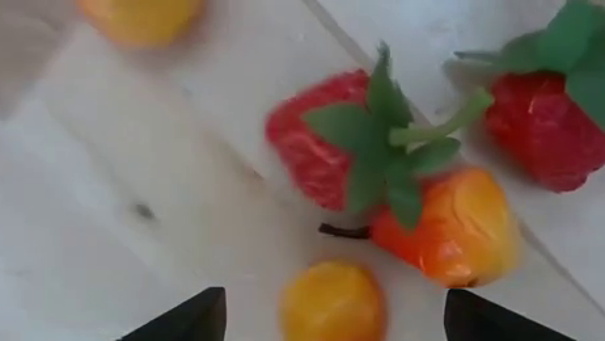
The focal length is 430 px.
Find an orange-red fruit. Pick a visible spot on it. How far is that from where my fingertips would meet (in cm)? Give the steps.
Where the fingertips would meet: pixel (338, 304), depth ≈ 10.9 cm
Orange-red fruit: pixel (453, 231), depth ≈ 9.4 cm
Forward = object depth - fingertip depth = 9.4 - 10.9 = -1.5 cm
Right of the fingertips ≈ 2.4 cm
Down from the fingertips ≈ -1.9 cm
Total distance = sqrt(forward^2 + right^2 + down^2) = sqrt((-1.5)^2 + 2.4^2 + (-1.9)^2) = 3.4 cm
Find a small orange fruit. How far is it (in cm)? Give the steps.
Pixel: (330, 316)
Edges: (281, 323), (385, 311)
Apparent size = sqrt((385 - 281)^2 + (323 - 311)^2) = 105 px
Actual size ≈ 2.7 cm
Distance = focal length * actual size / apparent size = 430 * 2.7 / 105 = 11.1 cm
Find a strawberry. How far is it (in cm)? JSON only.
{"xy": [329, 152], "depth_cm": 8.9}
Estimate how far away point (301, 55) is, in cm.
11.5
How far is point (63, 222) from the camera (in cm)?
13.4
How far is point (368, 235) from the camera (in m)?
0.12
